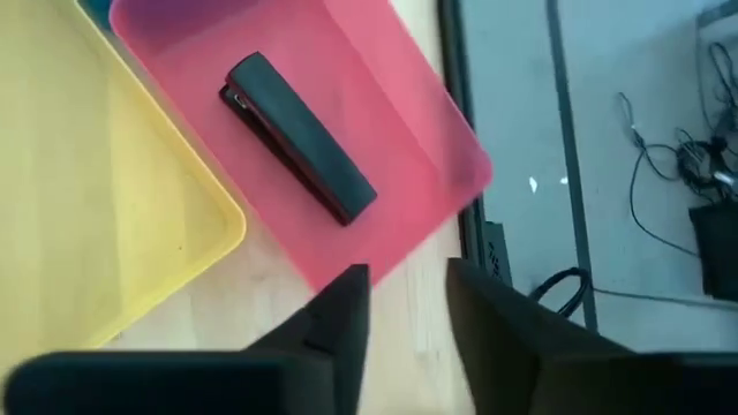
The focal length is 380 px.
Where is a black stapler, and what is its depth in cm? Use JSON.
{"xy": [299, 137], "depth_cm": 27.9}
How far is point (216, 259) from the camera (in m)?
0.292
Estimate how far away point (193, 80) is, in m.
0.305
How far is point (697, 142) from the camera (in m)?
1.905
